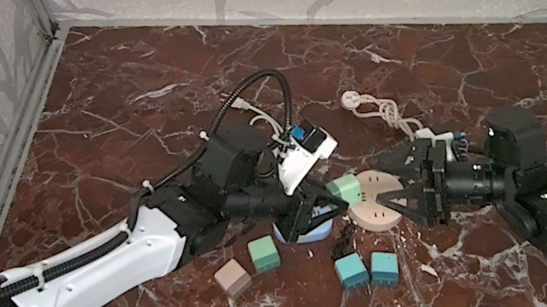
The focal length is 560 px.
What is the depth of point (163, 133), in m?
1.060
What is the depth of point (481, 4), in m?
1.263
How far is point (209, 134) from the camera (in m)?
0.644
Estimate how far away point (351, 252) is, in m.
0.897
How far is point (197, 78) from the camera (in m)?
1.145
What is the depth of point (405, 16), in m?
1.280
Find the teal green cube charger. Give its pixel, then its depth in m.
(383, 264), 0.878 m
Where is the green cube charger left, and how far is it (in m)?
(266, 257), 0.878 m
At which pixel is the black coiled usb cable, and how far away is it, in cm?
(346, 245), 90.7 cm
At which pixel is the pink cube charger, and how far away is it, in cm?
(231, 276), 85.9 cm
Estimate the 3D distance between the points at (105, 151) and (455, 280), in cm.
64.9
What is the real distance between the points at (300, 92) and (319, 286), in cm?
39.1
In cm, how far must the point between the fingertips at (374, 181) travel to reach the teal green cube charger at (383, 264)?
18.0
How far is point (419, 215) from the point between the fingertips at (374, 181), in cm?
7.5
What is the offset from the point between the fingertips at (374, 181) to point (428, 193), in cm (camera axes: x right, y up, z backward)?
6.2, -0.5, 5.4
